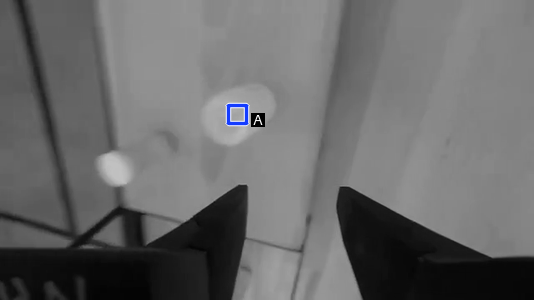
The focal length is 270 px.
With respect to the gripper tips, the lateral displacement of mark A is 2.9 cm left.
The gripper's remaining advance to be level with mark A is 6.4 cm.
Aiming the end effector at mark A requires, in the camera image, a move up.
